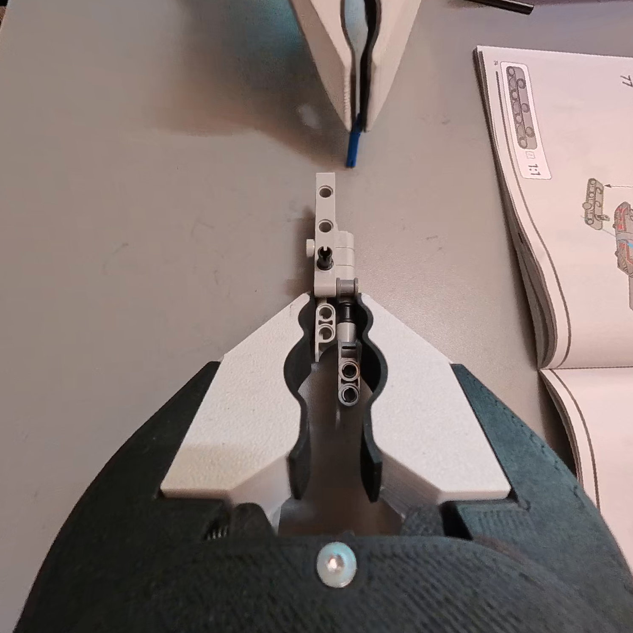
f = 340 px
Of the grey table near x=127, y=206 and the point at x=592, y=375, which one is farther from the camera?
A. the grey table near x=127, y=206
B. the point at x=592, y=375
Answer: A.
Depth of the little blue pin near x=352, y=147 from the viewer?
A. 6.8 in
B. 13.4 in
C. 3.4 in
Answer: A.
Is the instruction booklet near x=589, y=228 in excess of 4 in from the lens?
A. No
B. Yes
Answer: B.
